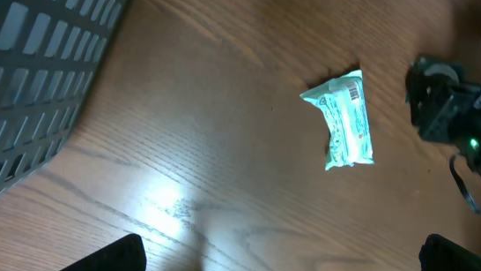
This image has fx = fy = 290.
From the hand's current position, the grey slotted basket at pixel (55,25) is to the left.
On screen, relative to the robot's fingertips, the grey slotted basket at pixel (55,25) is higher.
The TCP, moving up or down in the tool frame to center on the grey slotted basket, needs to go 0.064 m up.
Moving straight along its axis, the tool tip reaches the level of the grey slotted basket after 0.137 m.
